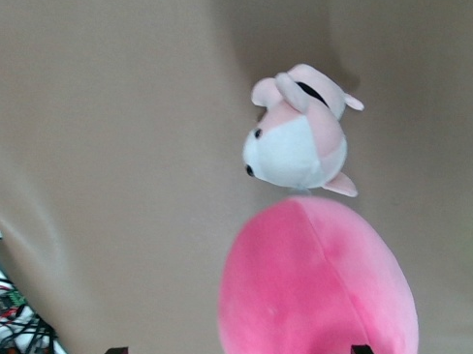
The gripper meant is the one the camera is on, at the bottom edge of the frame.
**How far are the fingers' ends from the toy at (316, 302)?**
0.058 m

